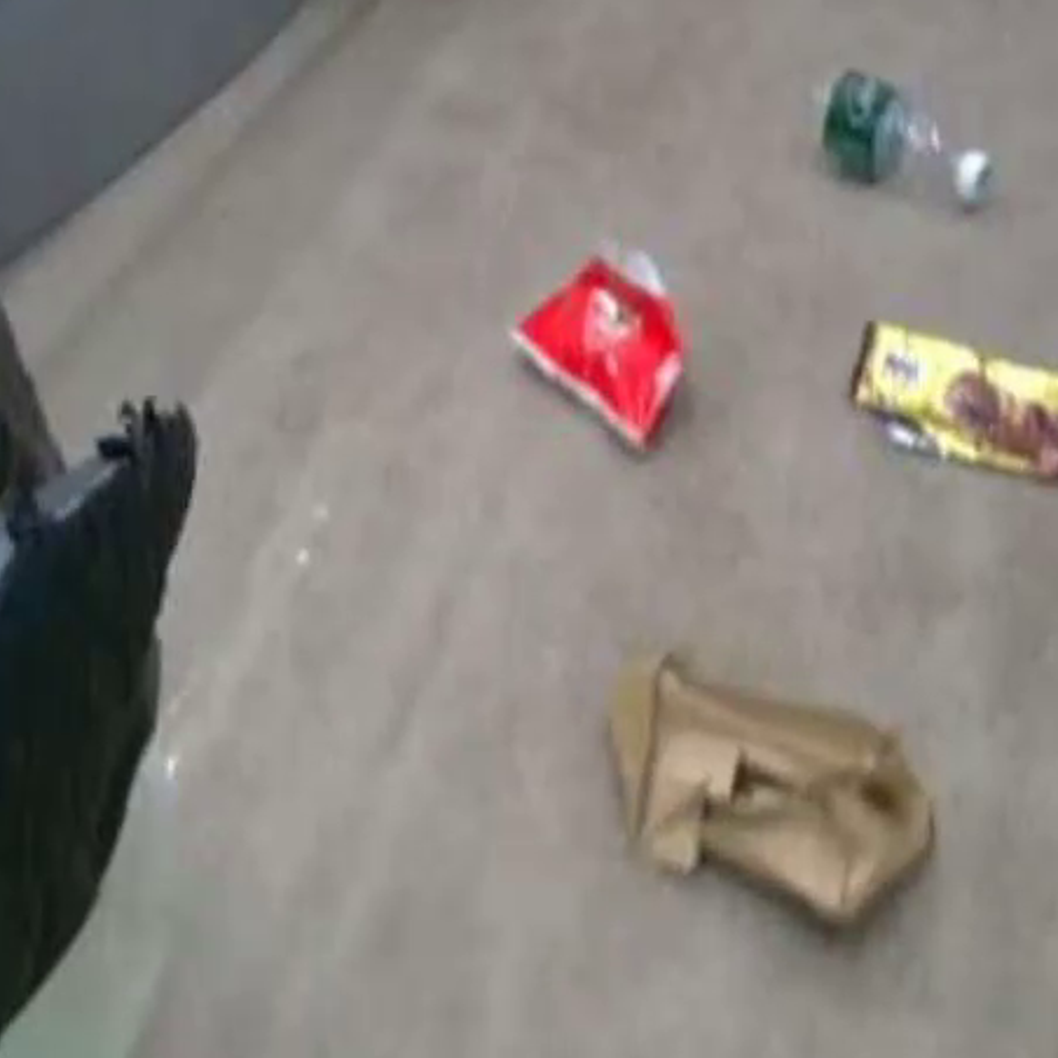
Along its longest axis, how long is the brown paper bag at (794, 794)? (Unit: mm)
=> 171 millimetres
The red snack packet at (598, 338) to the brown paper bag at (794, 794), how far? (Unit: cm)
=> 37.2 centimetres
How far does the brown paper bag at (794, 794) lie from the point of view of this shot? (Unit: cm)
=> 57.6 centimetres
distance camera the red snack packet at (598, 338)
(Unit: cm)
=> 87.7 centimetres
